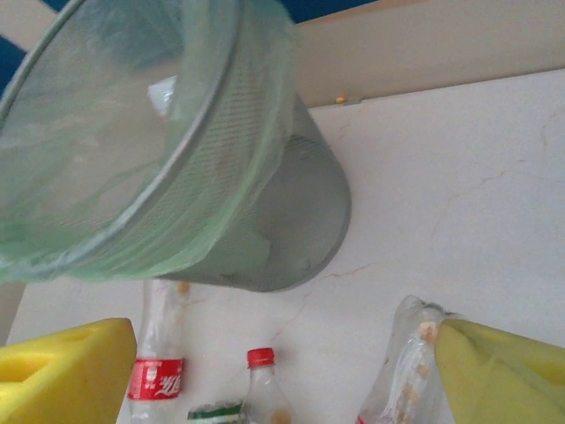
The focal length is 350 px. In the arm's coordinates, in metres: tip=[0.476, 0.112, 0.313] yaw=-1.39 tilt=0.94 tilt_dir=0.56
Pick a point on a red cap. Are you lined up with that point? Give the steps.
Red cap: at (261, 357)
Where the gripper would land if lowered vertically: (418, 348)
Gap right in the image ≈ -0.156 m
Gap up in the image ≈ -0.010 m
Image right, in the arm's axes = (cos(yaw), sin(yaw)) = (cos(-1.39), sin(-1.39)) = (0.180, -0.984)
Image up, in the arm's axes = (-sin(yaw), cos(yaw)) = (0.984, 0.180)
Move = gap right × image right + gap up × image up = -0.156 × (0.180, -0.984) + (-0.010) × (0.984, 0.180) = (-0.038, 0.152) m
Goal = tip + move = (0.476, 0.112) + (-0.038, 0.152) = (0.438, 0.264) m
Distance to move = √((-0.038)² + 0.152²) = 0.157 m
Lined up (within 0.02 m)? 0.157 ≥ 0.02, so no
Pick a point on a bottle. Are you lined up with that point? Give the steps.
Bottle: at (155, 383)
Where the gripper would land if lowered vertically: (418, 348)
Gap right in the image ≈ -0.295 m
Gap up in the image ≈ -0.043 m
Image right, in the arm's axes = (cos(yaw), sin(yaw)) = (cos(-1.39), sin(-1.39)) = (0.180, -0.984)
Image up, in the arm's axes = (-sin(yaw), cos(yaw)) = (0.984, 0.180)
Move = gap right × image right + gap up × image up = -0.295 × (0.180, -0.984) + (-0.043) × (0.984, 0.180) = (-0.095, 0.283) m
Goal = tip + move = (0.476, 0.112) + (-0.095, 0.283) = (0.381, 0.395) m
Distance to move = √((-0.095)² + 0.283²) = 0.299 m
Lined up (within 0.02 m)? 0.299 ≥ 0.02, so no
